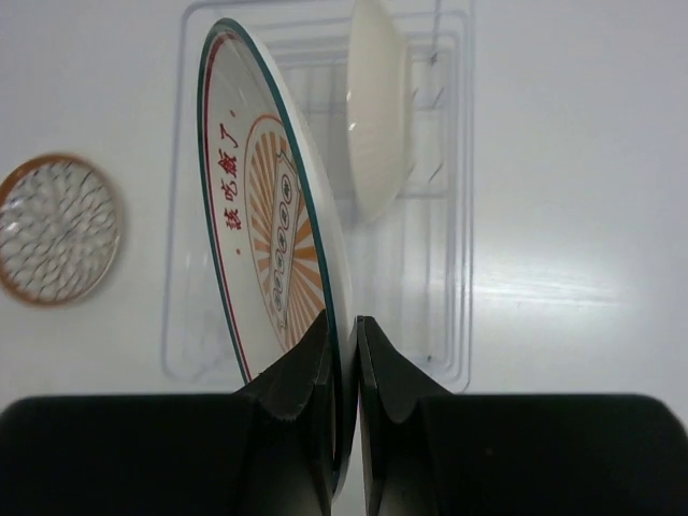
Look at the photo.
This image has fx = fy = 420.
(1) what's the real distance the surface at (435, 52) to the surface at (33, 219)
Solution: 23.1 inches
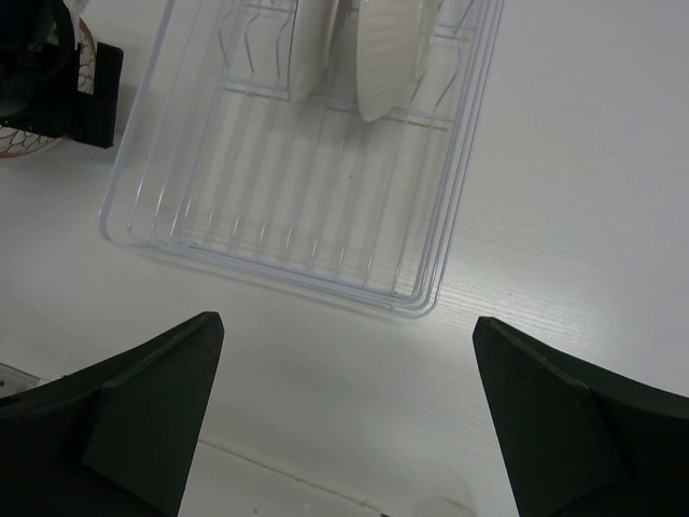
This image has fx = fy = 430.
(2) what's the real distance the surface at (263, 199) to the surface at (516, 270)
Solution: 11.2 inches
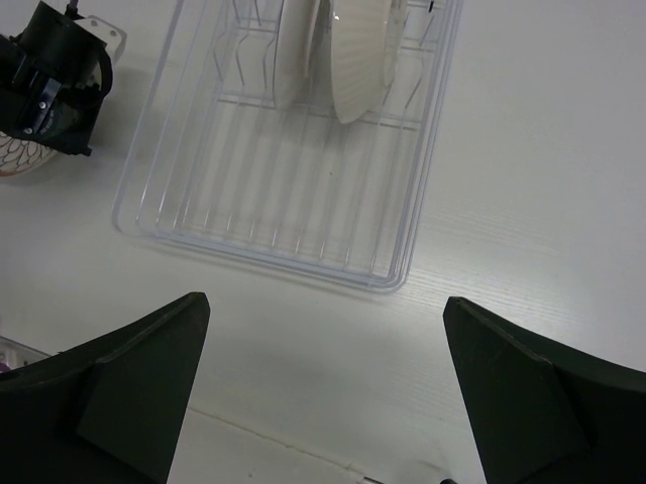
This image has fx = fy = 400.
(3) what's the real distance the surface at (248, 251) to the surface at (36, 397)
Solution: 17.0 inches
